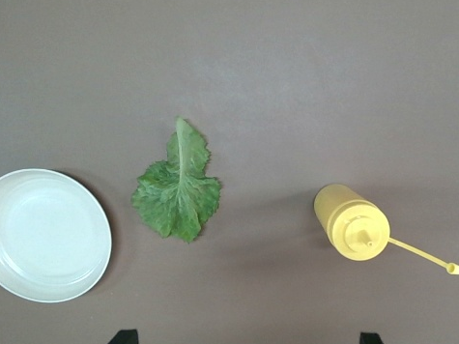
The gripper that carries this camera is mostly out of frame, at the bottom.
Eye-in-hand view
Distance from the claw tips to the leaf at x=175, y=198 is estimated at 40 cm.
